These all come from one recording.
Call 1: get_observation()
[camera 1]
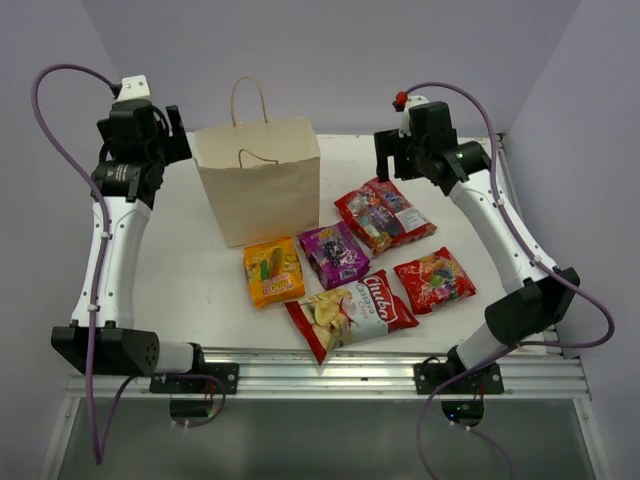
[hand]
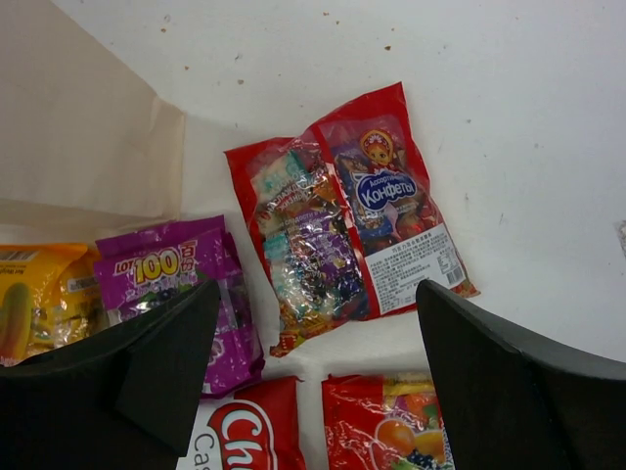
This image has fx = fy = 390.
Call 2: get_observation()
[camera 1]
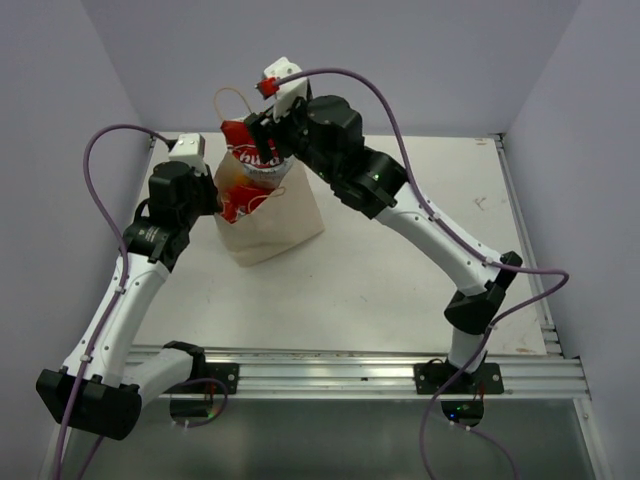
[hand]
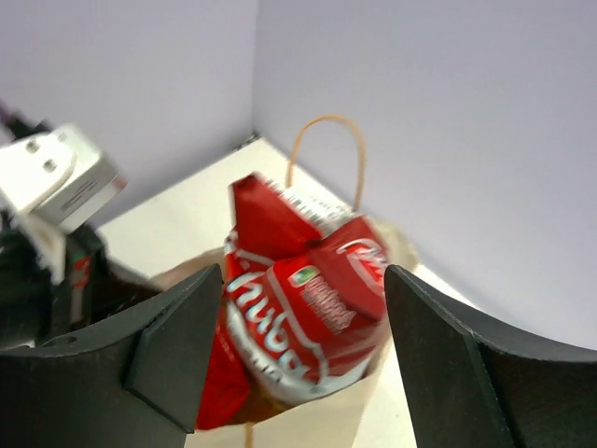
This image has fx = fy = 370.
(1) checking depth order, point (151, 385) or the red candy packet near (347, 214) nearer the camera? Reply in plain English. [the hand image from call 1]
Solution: Depth-wise, of point (151, 385) and the red candy packet near (347, 214), the nearer is point (151, 385).
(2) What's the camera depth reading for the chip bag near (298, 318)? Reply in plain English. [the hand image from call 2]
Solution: The camera is separated from the chip bag near (298, 318) by 8.9 inches.
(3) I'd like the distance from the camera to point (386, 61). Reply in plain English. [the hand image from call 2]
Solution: The camera sees point (386, 61) at a depth of 21.4 inches.
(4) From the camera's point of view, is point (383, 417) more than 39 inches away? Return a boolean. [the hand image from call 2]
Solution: False
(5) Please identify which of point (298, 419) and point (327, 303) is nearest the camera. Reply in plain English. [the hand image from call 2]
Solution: Between point (327, 303) and point (298, 419), the nearer to the camera turns out to be point (327, 303).
